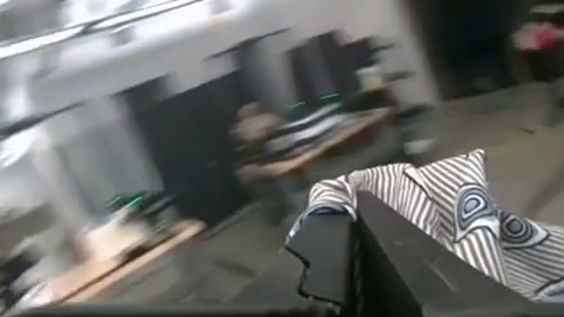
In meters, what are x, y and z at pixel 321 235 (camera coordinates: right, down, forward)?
(0.007, 0.014, 0.082)

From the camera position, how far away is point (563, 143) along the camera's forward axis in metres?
3.740

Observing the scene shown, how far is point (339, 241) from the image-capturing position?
79mm

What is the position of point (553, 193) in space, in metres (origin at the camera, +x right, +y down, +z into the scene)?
(1.963, 0.258, 3.117)

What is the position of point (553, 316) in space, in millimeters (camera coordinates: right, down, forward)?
(21, 12, 34)

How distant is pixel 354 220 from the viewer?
91 millimetres

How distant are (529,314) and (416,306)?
26mm

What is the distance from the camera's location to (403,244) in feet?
0.251

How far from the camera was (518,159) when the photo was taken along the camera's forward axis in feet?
12.829

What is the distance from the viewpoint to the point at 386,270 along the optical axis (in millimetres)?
74

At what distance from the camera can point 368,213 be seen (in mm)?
92

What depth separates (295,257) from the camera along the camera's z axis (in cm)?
7.3

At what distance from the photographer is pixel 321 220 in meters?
0.089
